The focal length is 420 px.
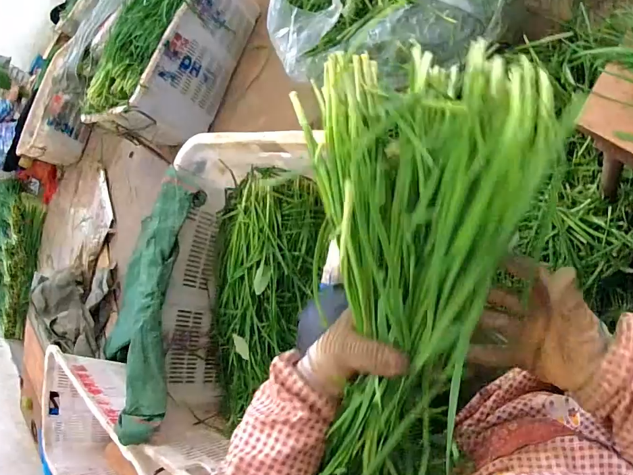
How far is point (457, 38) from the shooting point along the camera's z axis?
0.683 metres

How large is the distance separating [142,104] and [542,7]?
3.933 feet

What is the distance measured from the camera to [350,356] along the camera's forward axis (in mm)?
327

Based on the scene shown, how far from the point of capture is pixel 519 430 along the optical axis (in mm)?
334

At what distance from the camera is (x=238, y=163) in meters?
0.901

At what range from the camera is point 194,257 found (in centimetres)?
94.1

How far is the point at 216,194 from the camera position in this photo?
0.993m

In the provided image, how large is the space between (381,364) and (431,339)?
4.4cm

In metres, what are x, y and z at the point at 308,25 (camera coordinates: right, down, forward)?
(-0.039, -0.415, 0.753)

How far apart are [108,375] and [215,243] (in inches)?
23.52

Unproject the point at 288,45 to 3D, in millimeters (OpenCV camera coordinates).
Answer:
(-76, -380, 778)

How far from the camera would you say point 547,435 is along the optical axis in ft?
1.003

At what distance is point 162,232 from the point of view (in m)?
0.836

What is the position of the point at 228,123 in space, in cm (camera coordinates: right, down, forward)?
(-32.7, -39.0, 141.4)

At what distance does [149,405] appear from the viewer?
801 mm

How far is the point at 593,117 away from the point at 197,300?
0.888 m
